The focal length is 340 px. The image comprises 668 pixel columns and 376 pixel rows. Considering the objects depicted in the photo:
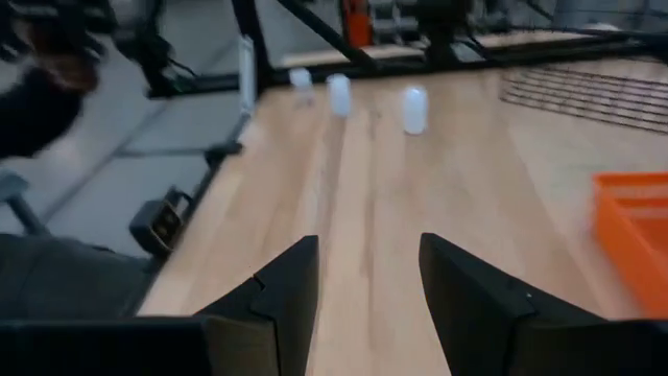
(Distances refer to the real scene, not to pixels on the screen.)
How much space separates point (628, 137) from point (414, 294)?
0.37 metres

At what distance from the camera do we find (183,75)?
763mm

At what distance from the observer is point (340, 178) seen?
0.45m

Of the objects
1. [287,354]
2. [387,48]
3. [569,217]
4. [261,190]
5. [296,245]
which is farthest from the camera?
[387,48]

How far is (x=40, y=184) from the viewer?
218.0 cm

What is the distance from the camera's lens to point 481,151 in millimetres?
455

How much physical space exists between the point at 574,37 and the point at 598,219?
1.748 ft

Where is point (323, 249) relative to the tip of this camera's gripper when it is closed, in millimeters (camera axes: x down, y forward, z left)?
(44, 253, 24)

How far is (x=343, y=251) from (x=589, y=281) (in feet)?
0.73

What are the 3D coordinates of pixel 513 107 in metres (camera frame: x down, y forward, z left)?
(-0.132, 0.530, -0.281)

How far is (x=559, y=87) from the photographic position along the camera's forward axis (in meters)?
0.56

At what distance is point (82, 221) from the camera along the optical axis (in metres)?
1.81

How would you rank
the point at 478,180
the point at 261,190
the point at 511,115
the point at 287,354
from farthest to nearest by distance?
1. the point at 511,115
2. the point at 261,190
3. the point at 478,180
4. the point at 287,354

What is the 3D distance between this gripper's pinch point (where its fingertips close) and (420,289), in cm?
22.3

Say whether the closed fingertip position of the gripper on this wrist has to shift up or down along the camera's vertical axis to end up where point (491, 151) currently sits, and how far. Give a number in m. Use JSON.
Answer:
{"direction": "up", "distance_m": 0.070}

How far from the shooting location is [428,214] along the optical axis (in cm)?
37.9

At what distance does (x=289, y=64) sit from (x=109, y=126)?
260.6 centimetres

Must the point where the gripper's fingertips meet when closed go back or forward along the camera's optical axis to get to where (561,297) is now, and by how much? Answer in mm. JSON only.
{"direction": "forward", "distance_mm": 175}

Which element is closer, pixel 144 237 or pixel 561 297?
pixel 561 297

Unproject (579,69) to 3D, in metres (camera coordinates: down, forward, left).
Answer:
(-0.216, 0.596, -0.437)

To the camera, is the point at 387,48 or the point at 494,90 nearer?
the point at 494,90

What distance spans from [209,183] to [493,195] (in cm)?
37.6

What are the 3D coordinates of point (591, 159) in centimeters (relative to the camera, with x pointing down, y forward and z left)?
(-3.8, 41.3, -31.6)

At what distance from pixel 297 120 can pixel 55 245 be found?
1.706ft

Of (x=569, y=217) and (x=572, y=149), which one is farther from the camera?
(x=572, y=149)

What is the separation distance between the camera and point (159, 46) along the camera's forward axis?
0.70 m

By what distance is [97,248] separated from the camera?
69.8 cm
